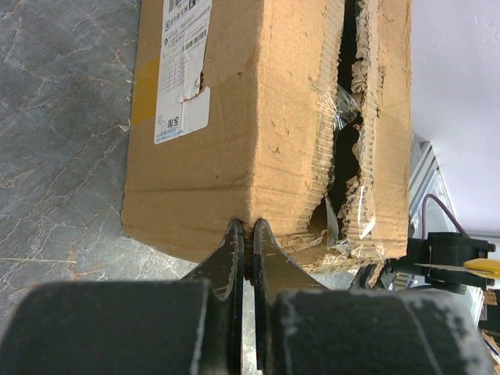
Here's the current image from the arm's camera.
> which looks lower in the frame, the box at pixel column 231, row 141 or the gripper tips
In the frame, the gripper tips appear lower than the box at pixel column 231, row 141.
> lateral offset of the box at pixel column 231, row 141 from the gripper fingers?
0.8 centimeters to the left or so.
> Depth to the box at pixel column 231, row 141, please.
Approximately 14.3 centimeters.
